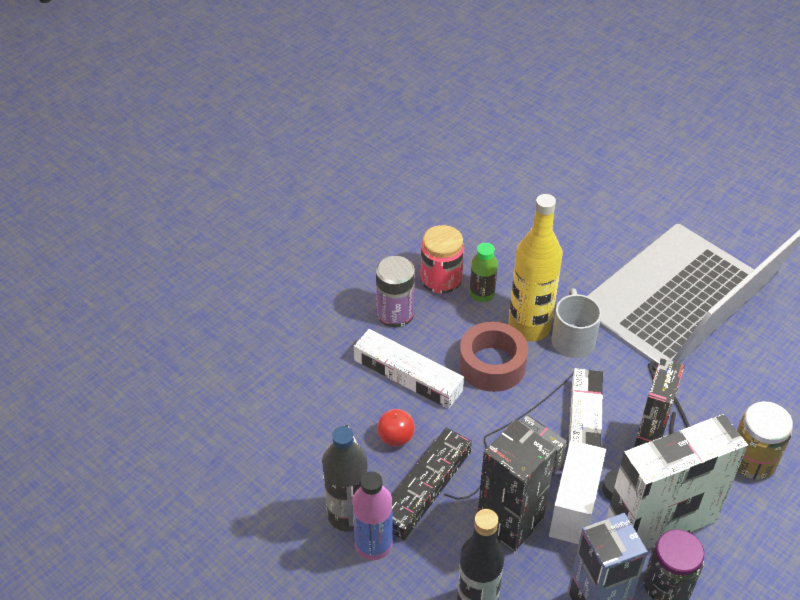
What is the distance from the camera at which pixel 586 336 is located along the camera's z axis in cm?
187.9

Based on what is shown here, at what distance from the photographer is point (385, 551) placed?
1.654 metres

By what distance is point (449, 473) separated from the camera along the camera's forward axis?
173.5 cm

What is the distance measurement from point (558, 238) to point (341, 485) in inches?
29.58

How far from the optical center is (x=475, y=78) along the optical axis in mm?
2447

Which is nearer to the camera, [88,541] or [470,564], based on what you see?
[470,564]

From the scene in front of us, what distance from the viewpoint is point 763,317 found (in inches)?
77.99

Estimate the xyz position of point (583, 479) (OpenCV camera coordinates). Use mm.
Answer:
(273, 267, 1648)

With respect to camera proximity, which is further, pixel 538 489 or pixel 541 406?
pixel 541 406

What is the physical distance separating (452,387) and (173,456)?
0.465 metres

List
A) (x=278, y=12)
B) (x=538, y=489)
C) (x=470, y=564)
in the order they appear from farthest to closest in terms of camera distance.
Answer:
(x=278, y=12), (x=538, y=489), (x=470, y=564)

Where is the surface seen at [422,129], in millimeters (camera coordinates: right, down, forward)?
(47, -358, 2330)

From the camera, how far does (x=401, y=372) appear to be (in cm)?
185.4

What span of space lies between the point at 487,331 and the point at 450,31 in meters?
0.950

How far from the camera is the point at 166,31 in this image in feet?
8.421

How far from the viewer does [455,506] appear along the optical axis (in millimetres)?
1722

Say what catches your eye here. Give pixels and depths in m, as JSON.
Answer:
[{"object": "can", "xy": [395, 291], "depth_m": 1.889}]

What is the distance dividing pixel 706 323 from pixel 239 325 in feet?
2.622
